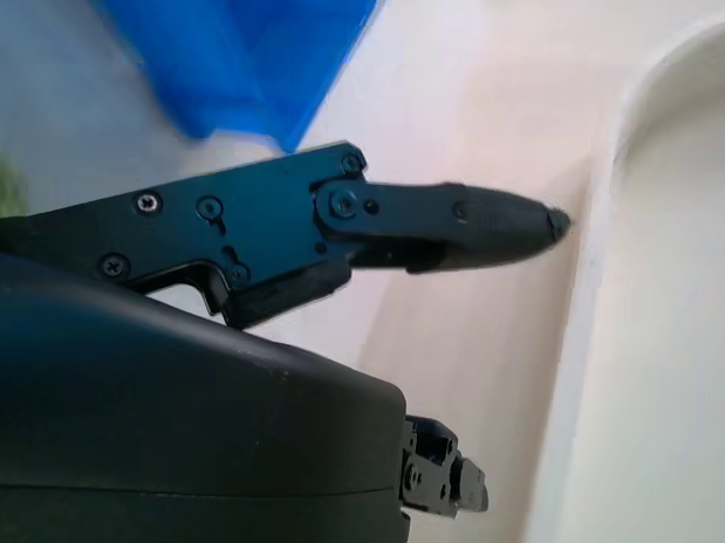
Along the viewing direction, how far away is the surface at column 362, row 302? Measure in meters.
Around 0.517 meters.
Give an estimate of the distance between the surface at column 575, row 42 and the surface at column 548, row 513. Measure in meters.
Around 0.677 meters.
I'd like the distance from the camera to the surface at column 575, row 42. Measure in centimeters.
Around 71.4 centimeters.
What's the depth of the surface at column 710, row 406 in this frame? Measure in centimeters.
Around 52.9 centimeters.
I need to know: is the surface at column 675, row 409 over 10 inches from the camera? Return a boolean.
True
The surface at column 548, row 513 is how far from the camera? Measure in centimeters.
Around 44.8 centimeters.
